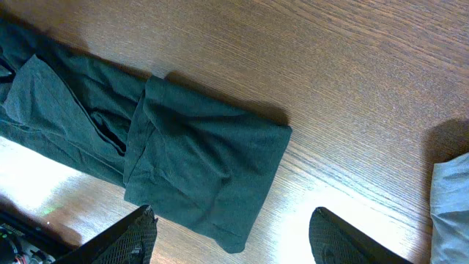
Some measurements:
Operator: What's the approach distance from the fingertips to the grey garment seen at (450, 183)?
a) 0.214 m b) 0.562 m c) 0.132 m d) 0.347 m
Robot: c
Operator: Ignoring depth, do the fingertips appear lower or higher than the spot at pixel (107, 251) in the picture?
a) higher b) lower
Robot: a
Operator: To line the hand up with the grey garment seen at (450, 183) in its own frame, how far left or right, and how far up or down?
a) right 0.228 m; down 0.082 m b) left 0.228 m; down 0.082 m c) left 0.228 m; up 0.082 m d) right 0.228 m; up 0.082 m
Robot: a
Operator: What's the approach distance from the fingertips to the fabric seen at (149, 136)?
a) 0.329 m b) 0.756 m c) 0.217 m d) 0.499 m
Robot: c
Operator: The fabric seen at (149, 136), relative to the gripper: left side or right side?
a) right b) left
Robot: b
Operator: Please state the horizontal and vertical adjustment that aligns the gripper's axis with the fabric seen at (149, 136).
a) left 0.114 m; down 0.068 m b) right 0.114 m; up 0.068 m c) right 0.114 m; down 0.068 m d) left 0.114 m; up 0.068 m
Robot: a
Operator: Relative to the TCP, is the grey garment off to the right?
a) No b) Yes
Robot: b
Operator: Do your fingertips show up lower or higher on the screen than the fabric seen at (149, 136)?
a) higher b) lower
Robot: b
